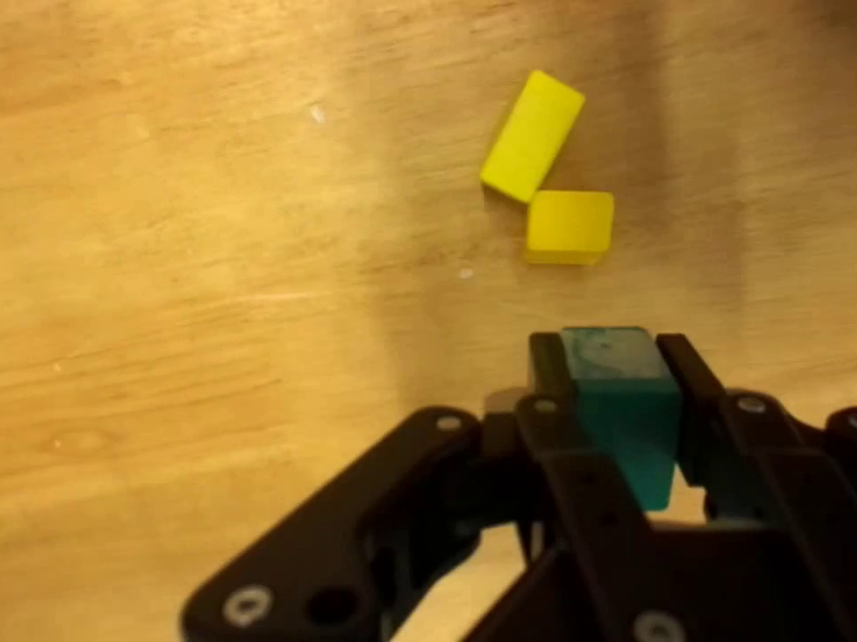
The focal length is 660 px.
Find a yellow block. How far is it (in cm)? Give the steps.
Location: (544, 114)
Edges: (503, 192), (560, 82)
Size in the image = √((560 − 503)² + (192 − 82)²) = 124 px
Real size ≈ 3.7 cm
Depth = focal length × real size / size in the image = 660 × 3.7 / 124 = 19.7 cm
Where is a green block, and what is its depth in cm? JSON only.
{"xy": [627, 386], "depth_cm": 14.3}
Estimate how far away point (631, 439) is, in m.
0.145
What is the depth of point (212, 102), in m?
0.222
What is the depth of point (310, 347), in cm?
25.8
